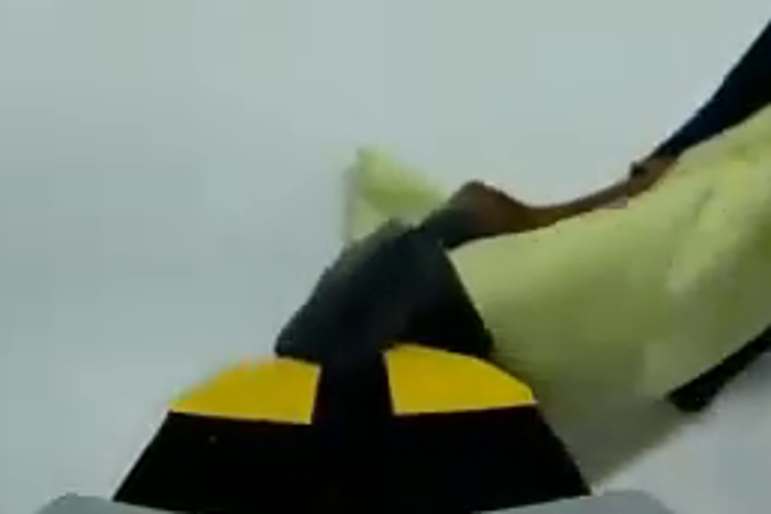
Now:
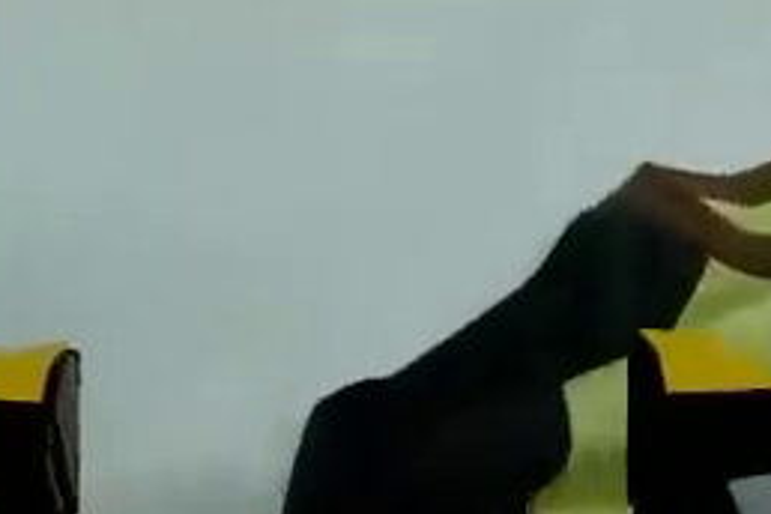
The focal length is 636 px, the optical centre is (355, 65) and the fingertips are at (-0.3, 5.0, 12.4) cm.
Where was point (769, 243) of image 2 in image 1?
[534, 205]
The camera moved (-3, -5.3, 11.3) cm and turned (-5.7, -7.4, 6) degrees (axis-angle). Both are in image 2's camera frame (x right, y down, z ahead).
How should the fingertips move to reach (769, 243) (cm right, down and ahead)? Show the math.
Match in image 1: (534, 205)
Lens distortion: too large to triangulate
Depth: about 19.9 cm
Right of the camera: about 15.9 cm
Down from the camera: about 6.8 cm
Offset = (right, down, depth) - fingertips = (15.9, 6.8, 19.9) - (-0.3, 5.0, 12.4) = (16.2, 1.8, 7.5) cm
Would the fingertips close on that exact spot? no
